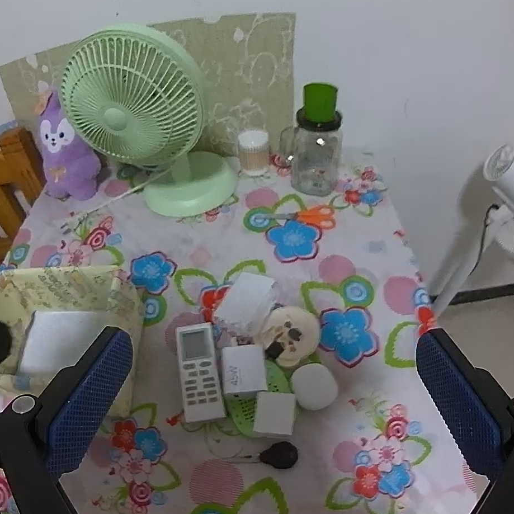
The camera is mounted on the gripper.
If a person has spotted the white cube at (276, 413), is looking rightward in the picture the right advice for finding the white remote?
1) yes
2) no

2

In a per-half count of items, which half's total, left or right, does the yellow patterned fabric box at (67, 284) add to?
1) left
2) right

1

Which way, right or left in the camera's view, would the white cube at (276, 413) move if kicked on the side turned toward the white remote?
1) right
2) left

1

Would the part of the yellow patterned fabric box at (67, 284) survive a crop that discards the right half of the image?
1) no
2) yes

2

